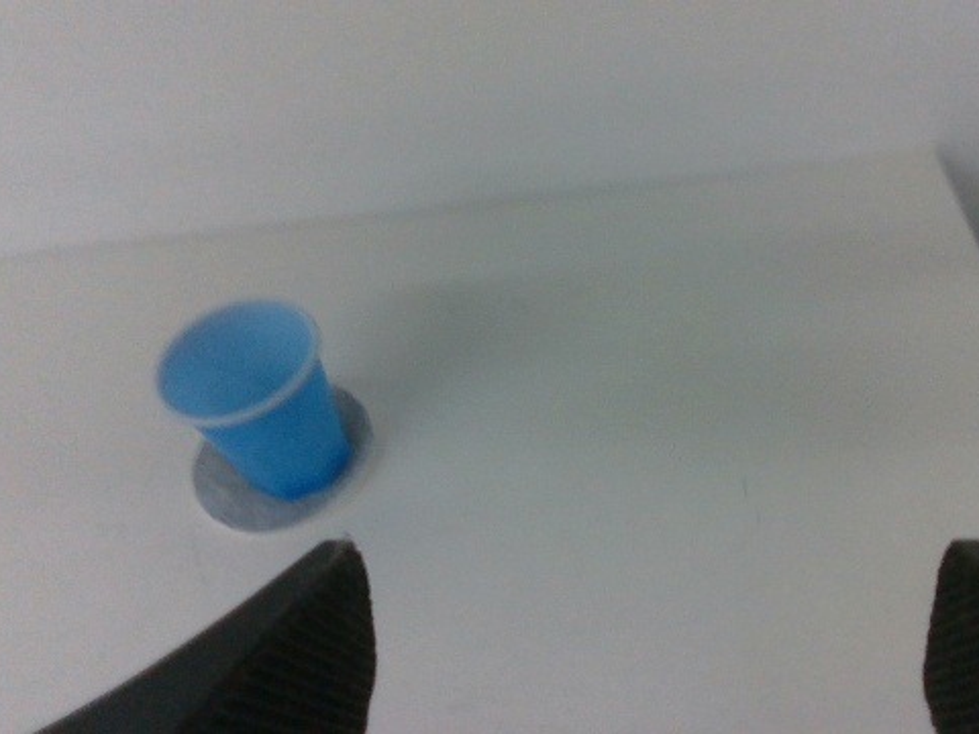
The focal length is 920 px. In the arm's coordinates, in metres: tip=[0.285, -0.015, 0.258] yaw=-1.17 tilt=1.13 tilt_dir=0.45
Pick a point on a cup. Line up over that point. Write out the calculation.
Cup: pixel (241, 374)
Where the gripper would land: below the picture
Offset right in the picture: about -0.186 m
Offset up in the picture: about 0.228 m
Picture right, in the arm's axes = (cos(yaw), sin(yaw)) = (cos(-1.17), sin(-1.17)) = (0.390, -0.921)
Picture up, in the arm's axes = (-sin(yaw), cos(yaw)) = (0.921, 0.390)
Move = offset right * picture right + offset up * picture up = -0.186 * (0.390, -0.921) + 0.228 * (0.921, 0.390) = (0.137, 0.260) m
Goal = tip + move = (0.285, -0.015) + (0.137, 0.260) = (0.422, 0.245) m
Distance to move = sqrt(0.137^2 + 0.260^2) = 0.294 m
Already lined up (within 0.02 m)? 0.294 >= 0.02, so no
